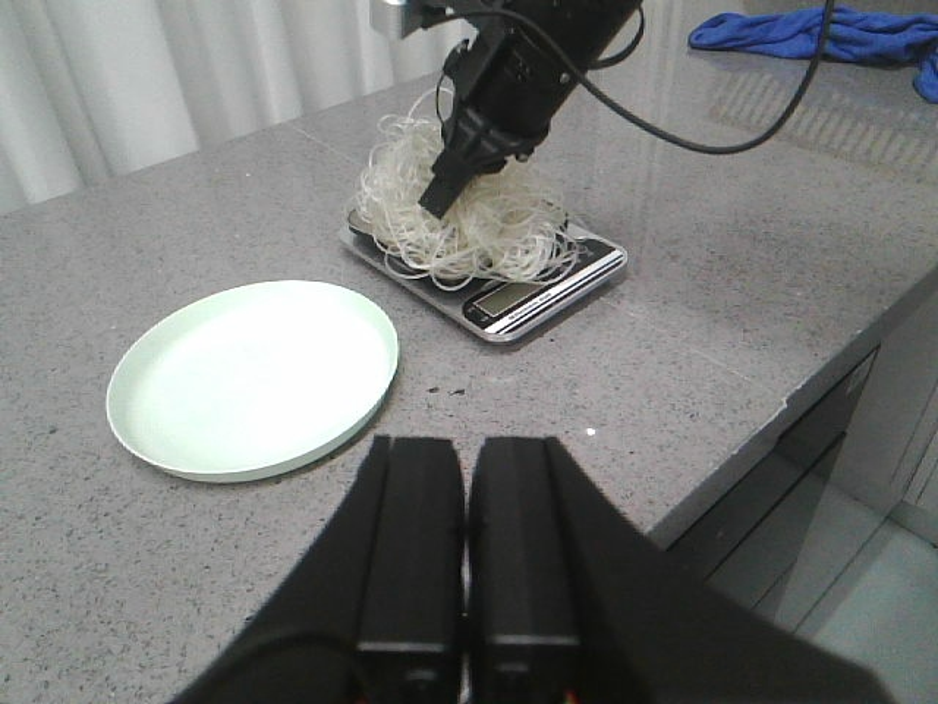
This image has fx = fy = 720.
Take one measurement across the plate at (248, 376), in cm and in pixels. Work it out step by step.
Real span ≈ 17.9 cm
Opposite edges: (109, 422), (399, 343)
Span in pixels = √((399 - 109)² + (422 - 343)²) = 301 px
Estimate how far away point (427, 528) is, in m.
0.09
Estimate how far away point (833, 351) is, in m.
0.48
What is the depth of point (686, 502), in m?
0.39
